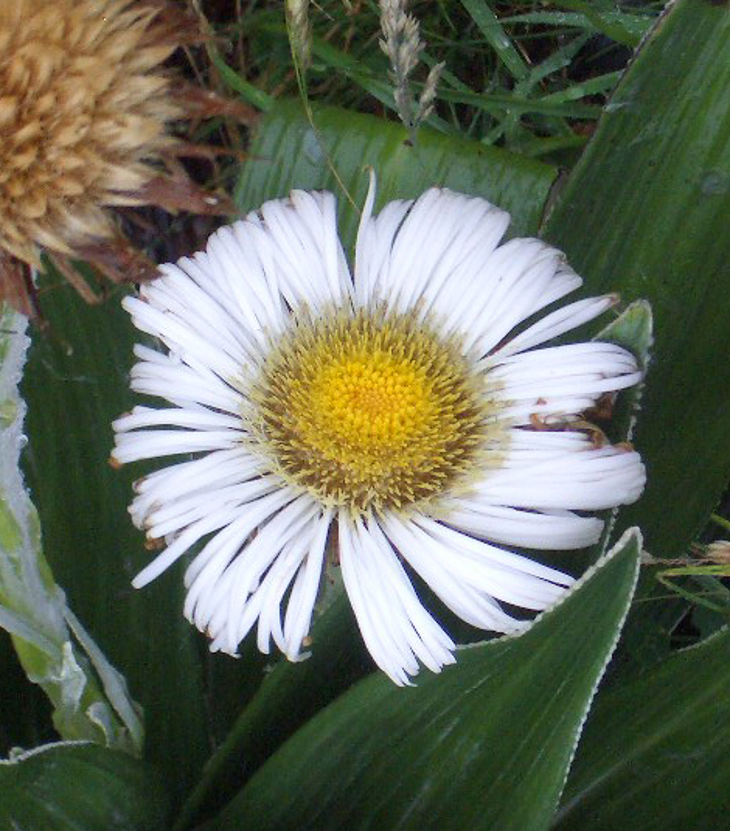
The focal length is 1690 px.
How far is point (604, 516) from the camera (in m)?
0.175
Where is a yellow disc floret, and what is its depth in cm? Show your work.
Position in the image: (370, 410)
Endpoints: (255, 392), (494, 429)
Size in the image = √((494 - 255)² + (429 - 392)²) = 242 px
Real size ≈ 2.7 cm
Distance = focal length · real size / size in the image = 1690 · 2.7 / 242 = 18.9 cm
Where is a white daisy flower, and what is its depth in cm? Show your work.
Position in the image: (368, 424)
Endpoints: (117, 438), (639, 378)
Size in the image = √((639 - 117)² + (438 - 378)²) = 525 px
Real size ≈ 5.7 cm
Distance = focal length · real size / size in the image = 1690 · 5.7 / 525 = 18.3 cm
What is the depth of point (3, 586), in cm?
17.3
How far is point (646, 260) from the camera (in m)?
0.191
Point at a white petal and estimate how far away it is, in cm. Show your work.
Position in the image: (567, 482)
Endpoints: (474, 490), (645, 474)
Size in the image = √((645 - 474)² + (490 - 474)²) = 172 px
Real size ≈ 1.7 cm
Distance = focal length · real size / size in the image = 1690 · 1.7 / 172 = 16.7 cm
